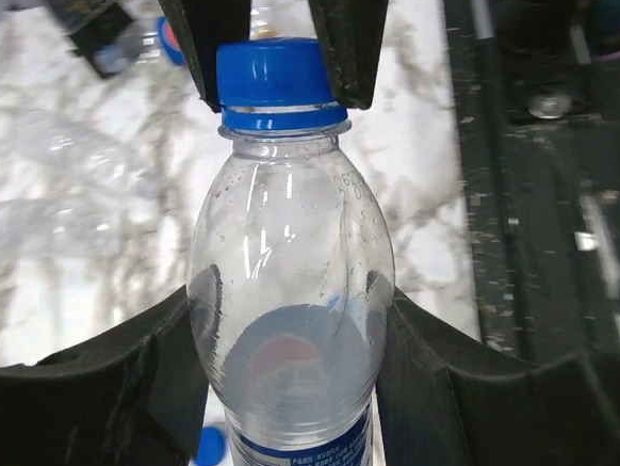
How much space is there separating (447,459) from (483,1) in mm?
513

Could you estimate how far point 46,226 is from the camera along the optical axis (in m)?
0.479

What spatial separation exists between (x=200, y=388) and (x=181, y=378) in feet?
0.070

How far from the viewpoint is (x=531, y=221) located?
0.348m

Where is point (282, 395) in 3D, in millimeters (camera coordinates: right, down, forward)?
(-7, 39, 101)

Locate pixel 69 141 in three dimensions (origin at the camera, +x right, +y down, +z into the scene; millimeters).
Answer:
(-257, -98, 444)

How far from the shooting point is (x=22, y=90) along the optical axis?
1.973 feet

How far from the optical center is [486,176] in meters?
0.377

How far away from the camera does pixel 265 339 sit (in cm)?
9.7

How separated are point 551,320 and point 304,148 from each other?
301mm

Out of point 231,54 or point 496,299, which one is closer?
point 231,54

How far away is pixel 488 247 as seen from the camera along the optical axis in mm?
353

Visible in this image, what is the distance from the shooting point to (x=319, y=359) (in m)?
0.099

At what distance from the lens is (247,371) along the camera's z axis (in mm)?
101

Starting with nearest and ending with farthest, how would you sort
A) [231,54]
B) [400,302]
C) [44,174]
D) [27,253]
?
[231,54] < [400,302] < [27,253] < [44,174]

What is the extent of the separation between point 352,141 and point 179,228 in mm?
199

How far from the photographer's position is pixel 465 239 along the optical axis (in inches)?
13.93

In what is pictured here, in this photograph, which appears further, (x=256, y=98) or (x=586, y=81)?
(x=586, y=81)

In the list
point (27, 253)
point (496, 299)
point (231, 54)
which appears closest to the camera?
point (231, 54)

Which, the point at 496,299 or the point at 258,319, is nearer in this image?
the point at 258,319

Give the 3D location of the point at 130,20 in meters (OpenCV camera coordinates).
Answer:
(-0.228, -0.269, 0.525)

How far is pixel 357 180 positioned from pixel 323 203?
0.015 m

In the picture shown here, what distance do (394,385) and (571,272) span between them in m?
0.288
